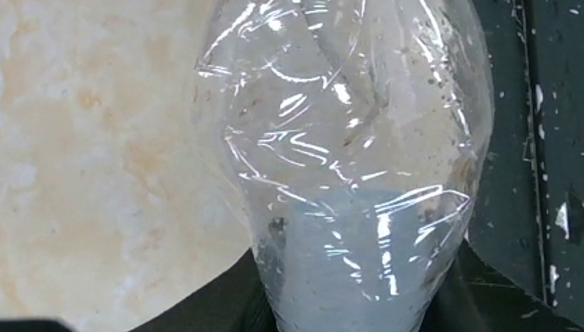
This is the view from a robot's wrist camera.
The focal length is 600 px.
Prompt: Does the point at x=269, y=282 lie farther from the camera than the point at x=236, y=252? (Y/N)
Response: N.

Prompt: From where this photo was taken, how far away is the point at x=134, y=292? Answer in a sentence.
Response: The distance between the camera and the point at x=134, y=292 comes out to 13.2 in.

Prompt: I want the one farther from the camera, the point at x=387, y=93 or the point at x=496, y=154. Answer in a sentence.
Response: In terms of distance to the camera, between the point at x=387, y=93 and the point at x=496, y=154 the larger belongs to the point at x=496, y=154.

Prompt: In terms of distance to the camera, which is greater: the point at x=224, y=210 or the point at x=390, y=238? Answer in a sentence.
Response: Of the two, the point at x=224, y=210 and the point at x=390, y=238, the farther is the point at x=224, y=210.

